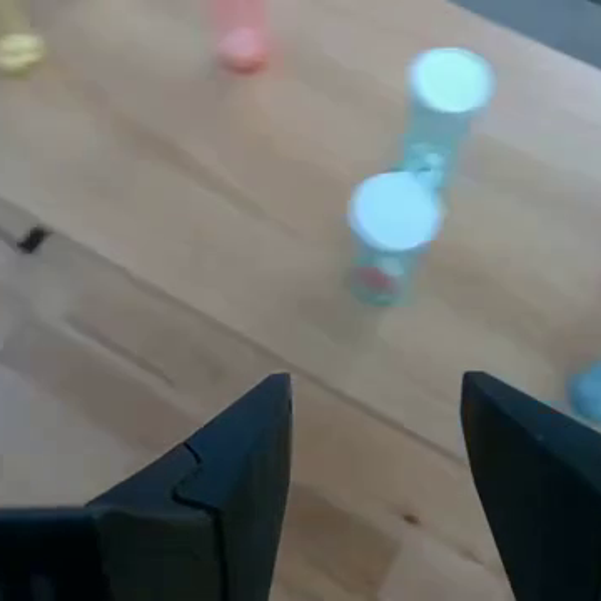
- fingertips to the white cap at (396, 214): 3 in.
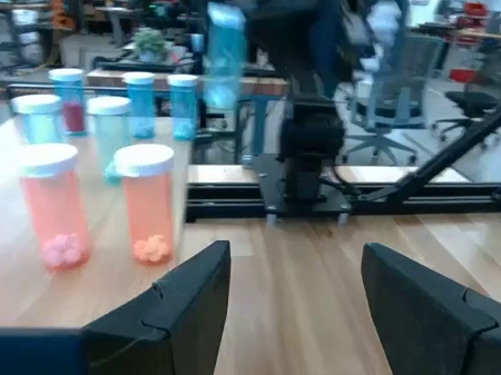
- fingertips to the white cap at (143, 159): 4 in.
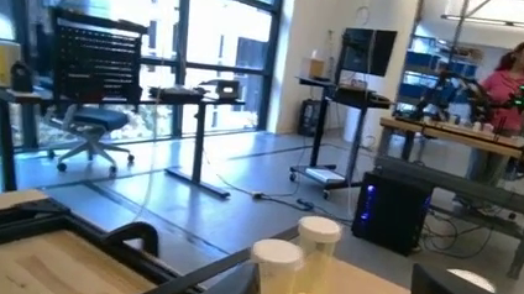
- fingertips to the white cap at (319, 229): 6 in.
